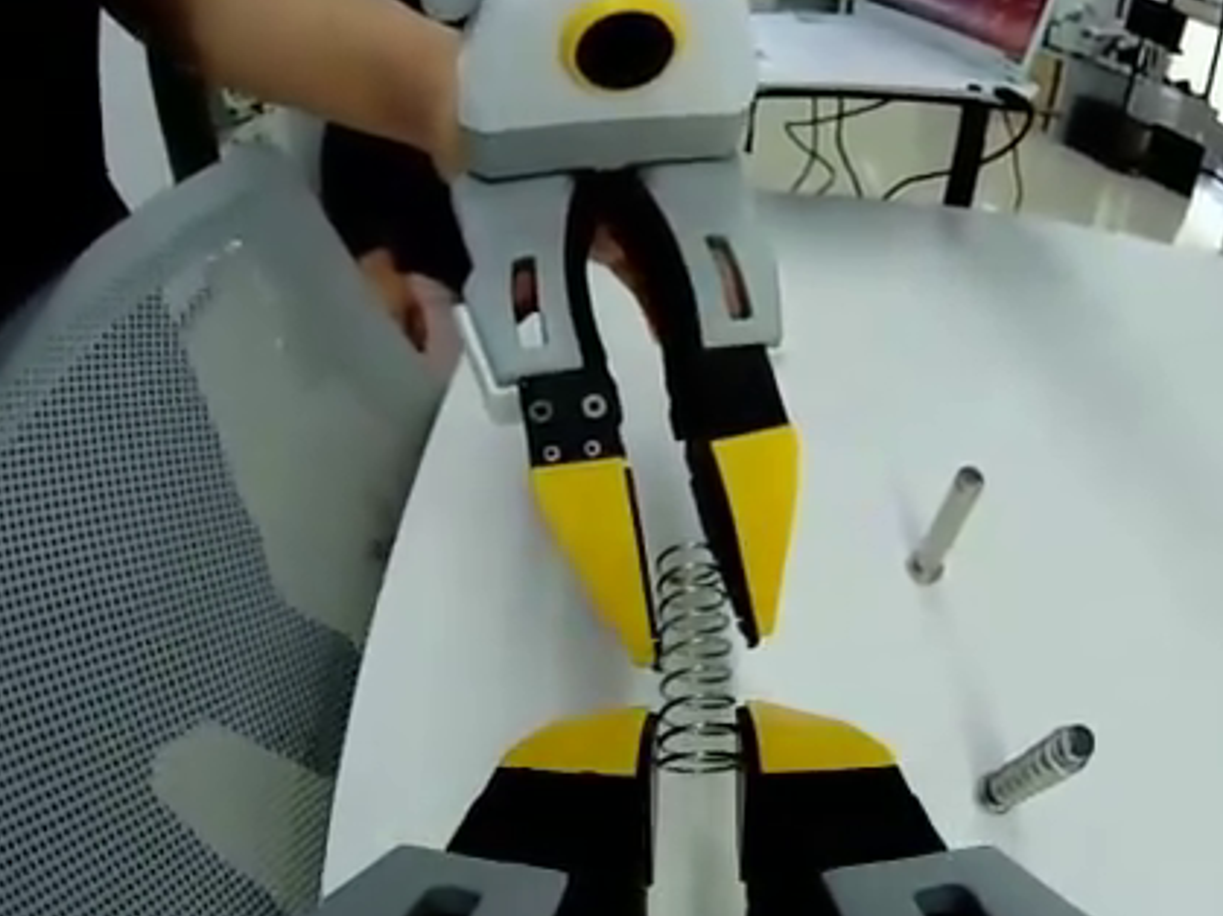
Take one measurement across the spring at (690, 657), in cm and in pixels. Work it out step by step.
Actual span ≈ 1.6 cm
Endpoints: (658, 657), (731, 657)
Apparent span = 731 - 658 = 73 px
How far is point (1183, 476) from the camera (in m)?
0.283
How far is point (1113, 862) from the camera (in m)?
0.142
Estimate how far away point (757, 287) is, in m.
0.155
